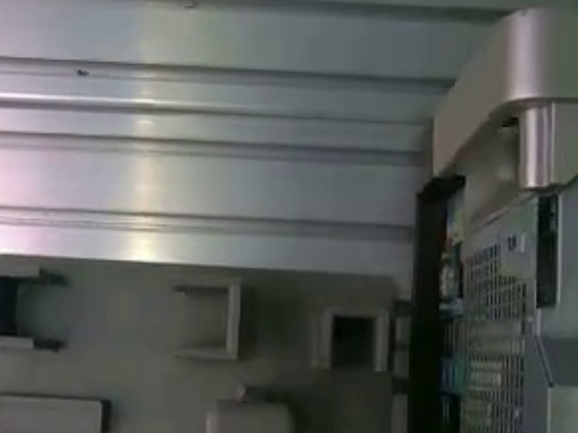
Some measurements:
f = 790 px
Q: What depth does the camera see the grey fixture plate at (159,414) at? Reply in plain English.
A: 38.7cm from the camera.
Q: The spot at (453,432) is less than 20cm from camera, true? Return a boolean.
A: False
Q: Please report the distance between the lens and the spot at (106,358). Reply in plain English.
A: Close to 39.1cm.
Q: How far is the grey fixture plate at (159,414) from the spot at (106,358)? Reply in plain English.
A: I get 3.9cm.
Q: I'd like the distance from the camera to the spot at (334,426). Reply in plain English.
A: Depth: 38.9cm.
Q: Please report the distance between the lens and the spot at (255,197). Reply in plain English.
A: 41.3cm, roughly.
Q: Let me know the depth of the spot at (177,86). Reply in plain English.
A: Around 42.3cm.
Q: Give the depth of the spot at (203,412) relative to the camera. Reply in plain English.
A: It's roughly 38.8cm from the lens.
